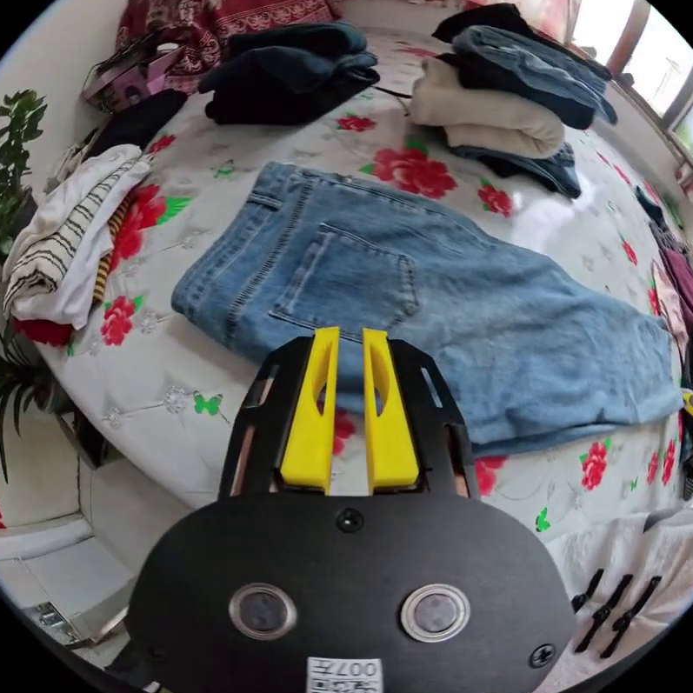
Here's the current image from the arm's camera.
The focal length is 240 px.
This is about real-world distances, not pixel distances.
Quick check: how far is point column 453, row 352 from point column 155, row 229? Reply in plain English.
Answer:
Roughly 46.5 centimetres.
Say whether point column 274, row 272 is located less than 30 centimetres from the camera that shot this. (Y/N)
Answer:
Y
Check which of point column 155, row 229 and point column 520, row 413 is farther from the camera. Reply in plain English.
Answer:
That's point column 155, row 229.
What's the camera's distance to point column 197, row 164? Reply in plain English.
Answer:
Somewhere near 32.7 centimetres.
From the camera's point of view, how much farther is point column 399, row 124 than point column 453, row 352? Reply in plain English.
Answer:
About 12.1 centimetres.
Give an estimate of the distance between point column 274, row 272 and point column 356, row 423. Reply in plain English.
Answer:
18.4 centimetres
How far off is point column 356, row 423 from whoever took this picture? Reply in plain English.
Answer:
Around 24.6 centimetres.
Give an estimate of the distance between point column 197, row 164 and point column 520, row 413. Reply in plain English.
Answer:
Estimated: 63.1 centimetres.
